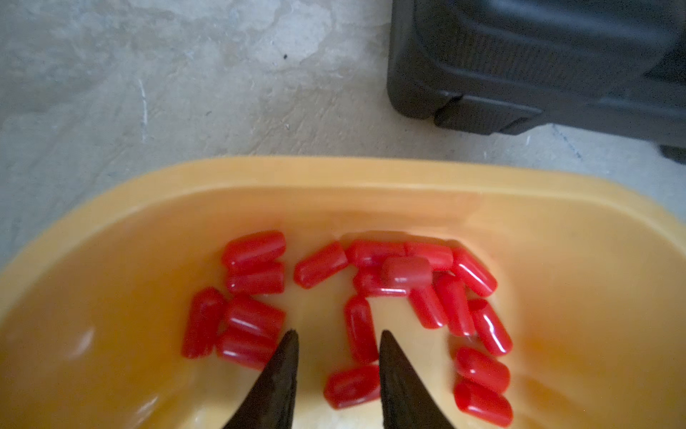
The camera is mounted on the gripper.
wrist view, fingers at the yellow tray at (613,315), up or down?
Should be up.

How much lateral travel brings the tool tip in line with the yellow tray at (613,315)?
It's 7.8 cm right.

